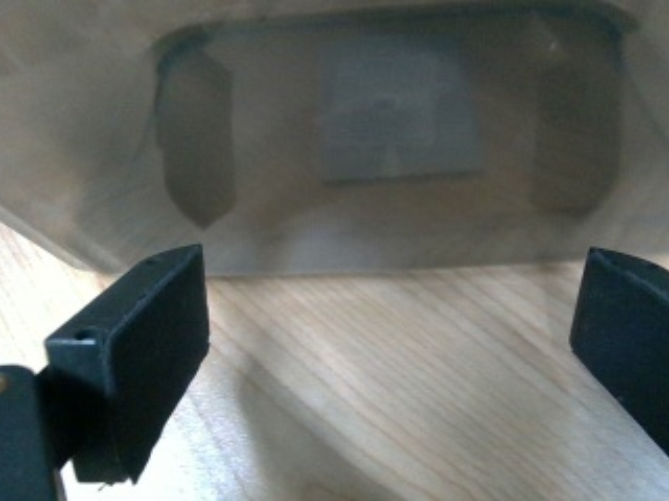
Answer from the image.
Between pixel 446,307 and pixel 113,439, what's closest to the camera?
pixel 113,439
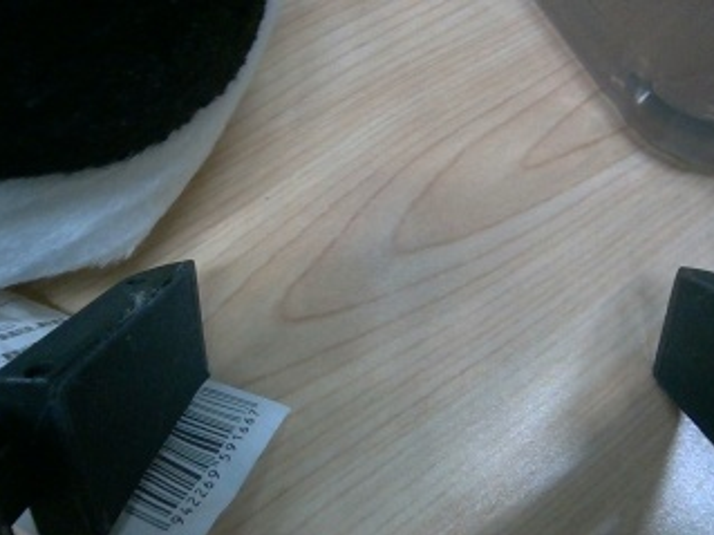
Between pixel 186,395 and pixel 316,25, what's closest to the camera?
pixel 186,395
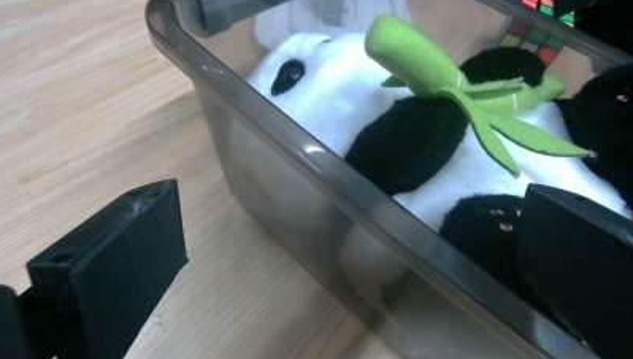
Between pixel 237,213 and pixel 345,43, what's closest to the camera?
pixel 345,43
